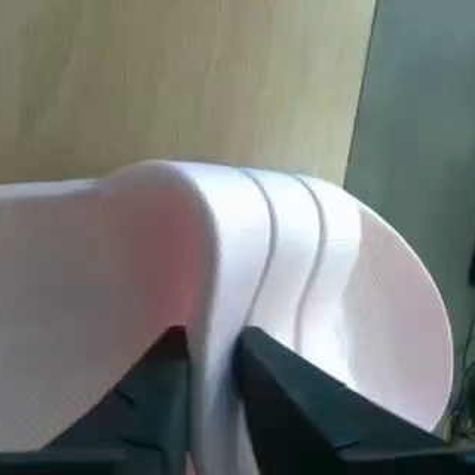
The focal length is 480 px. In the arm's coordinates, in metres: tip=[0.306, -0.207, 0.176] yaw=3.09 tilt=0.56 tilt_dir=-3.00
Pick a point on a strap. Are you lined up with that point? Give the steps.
Strap: pixel (211, 282)
Where the gripper would land: (162, 311)
Error right in the picture ≈ -0.004 m
Error up in the picture ≈ 0.016 m
Picture right, in the arm's axes = (cos(yaw), sin(yaw)) = (cos(3.09), sin(3.09)) = (-0.999, 0.052)
Picture up, in the arm's axes = (-sin(yaw), cos(yaw)) = (-0.052, -0.999)
Move = error right × picture right + error up × picture up = -0.004 × (-0.999, 0.052) + 0.016 × (-0.052, -0.999) = (0.003, -0.016) m
New position = tip + move = (0.306, -0.207) + (0.003, -0.016) = (0.309, -0.223) m
Length of the move = √(0.003² + (-0.016)²) = 0.016 m
Lined up (within 0.02 m)? 0.016 < 0.02, so yes
